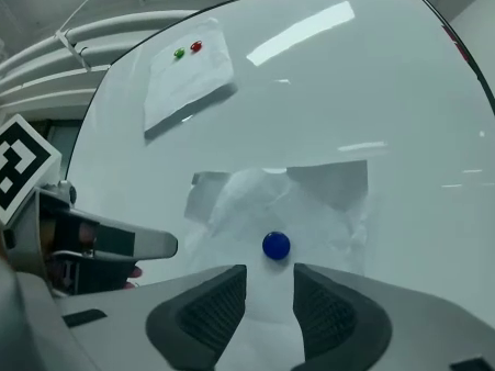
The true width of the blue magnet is 2.9 cm.
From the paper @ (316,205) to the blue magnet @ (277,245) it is 5.9 cm.
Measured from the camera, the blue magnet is 16.8 cm away.
